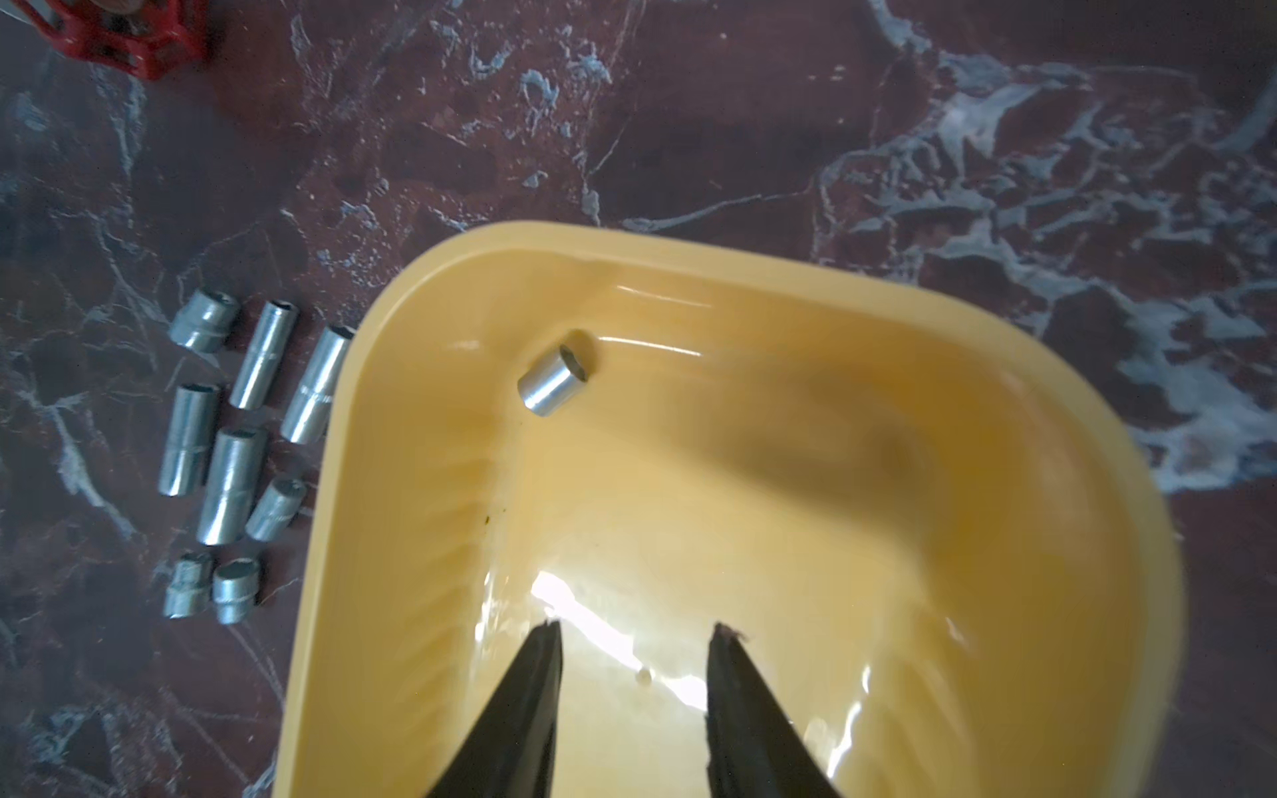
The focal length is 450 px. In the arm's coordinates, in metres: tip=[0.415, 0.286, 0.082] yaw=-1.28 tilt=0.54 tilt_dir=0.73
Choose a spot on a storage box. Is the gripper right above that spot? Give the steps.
Storage box: at (794, 539)
Where the gripper would land: (673, 557)
Offset right in the image ≈ 0.039 m
Offset up in the image ≈ 0.008 m
Image right, in the arm's axes = (cos(yaw), sin(yaw)) = (cos(-1.28), sin(-1.28)) = (0.287, -0.958)
Image up, in the arm's axes = (-sin(yaw), cos(yaw)) = (0.958, 0.287)
Move = offset right · image right + offset up · image up = 0.039 · (0.287, -0.958) + 0.008 · (0.958, 0.287) = (0.019, -0.035) m
Goal = tip + move = (0.415, 0.286) + (0.019, -0.035) = (0.434, 0.251) m
Distance to move = √(0.019² + (-0.035)²) = 0.040 m
Lined up (within 0.02 m)? 0.040 ≥ 0.02, so no
